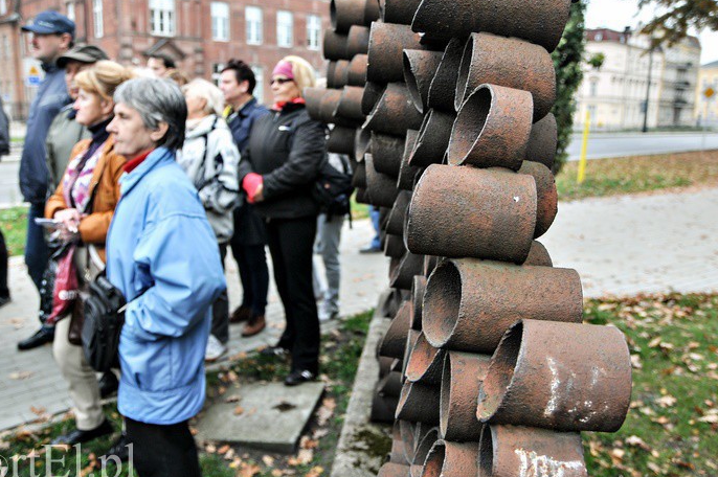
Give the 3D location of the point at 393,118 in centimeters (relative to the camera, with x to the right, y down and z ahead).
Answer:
(12, -41, 212)

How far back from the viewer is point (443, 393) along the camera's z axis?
1.34 metres

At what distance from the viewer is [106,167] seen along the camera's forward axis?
130 inches

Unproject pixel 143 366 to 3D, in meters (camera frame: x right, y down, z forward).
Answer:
(-0.88, 0.52, 2.53)

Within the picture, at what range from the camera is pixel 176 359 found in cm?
259

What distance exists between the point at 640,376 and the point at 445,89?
11.7 feet

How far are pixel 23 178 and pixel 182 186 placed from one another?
121 inches

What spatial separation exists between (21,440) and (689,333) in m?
5.03

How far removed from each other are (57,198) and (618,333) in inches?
138

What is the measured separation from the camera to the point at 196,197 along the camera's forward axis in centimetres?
275

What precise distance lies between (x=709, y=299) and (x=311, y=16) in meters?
42.3

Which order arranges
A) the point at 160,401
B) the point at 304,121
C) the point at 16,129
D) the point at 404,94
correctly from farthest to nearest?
the point at 16,129
the point at 304,121
the point at 160,401
the point at 404,94

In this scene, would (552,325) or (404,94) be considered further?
(404,94)

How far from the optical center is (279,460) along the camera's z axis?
3580 mm

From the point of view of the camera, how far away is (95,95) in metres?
3.59

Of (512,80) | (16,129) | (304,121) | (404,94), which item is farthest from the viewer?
(16,129)

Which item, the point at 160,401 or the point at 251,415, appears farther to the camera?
the point at 251,415

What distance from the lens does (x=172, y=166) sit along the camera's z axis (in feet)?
9.00

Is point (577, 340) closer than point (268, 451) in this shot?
Yes

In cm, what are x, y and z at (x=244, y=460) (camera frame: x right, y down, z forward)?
(-65, 127, 356)

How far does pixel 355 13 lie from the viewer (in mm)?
2996

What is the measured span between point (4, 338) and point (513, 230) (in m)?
5.39

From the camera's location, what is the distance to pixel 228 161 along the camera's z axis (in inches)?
180
